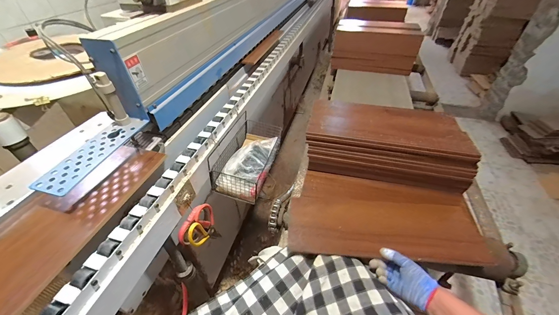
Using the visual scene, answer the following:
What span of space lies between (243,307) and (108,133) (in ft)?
1.583

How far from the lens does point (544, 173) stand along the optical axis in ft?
6.421

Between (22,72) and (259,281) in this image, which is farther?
(22,72)

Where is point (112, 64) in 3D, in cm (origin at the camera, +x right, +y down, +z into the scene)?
(-33.7, -18.7, 48.1)

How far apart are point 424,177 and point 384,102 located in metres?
0.735

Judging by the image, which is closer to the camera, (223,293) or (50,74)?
(223,293)

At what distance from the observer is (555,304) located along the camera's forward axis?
4.065ft

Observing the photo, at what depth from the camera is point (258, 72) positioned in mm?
930

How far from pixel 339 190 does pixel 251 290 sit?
0.374 m

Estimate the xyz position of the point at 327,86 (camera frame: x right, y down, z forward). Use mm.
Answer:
(299, -440, 1492)

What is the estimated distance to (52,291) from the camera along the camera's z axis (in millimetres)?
444

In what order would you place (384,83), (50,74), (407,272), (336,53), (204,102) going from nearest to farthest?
(407,272) < (204,102) < (50,74) < (384,83) < (336,53)

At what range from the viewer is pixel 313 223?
623mm

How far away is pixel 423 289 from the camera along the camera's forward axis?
1.614 feet

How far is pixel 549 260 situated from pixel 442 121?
1.346 m

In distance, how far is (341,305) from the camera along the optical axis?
1.660ft

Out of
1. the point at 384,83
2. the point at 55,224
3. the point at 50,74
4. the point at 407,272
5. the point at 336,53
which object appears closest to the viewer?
the point at 55,224

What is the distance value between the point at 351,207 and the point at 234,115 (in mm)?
443

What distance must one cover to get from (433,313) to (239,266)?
1012mm

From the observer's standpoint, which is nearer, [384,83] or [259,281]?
[259,281]

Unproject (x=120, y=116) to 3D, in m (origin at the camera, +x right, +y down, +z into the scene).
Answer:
(-0.358, -0.092, 0.539)

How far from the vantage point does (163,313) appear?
114.6cm

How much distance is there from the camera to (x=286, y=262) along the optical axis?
0.582 metres
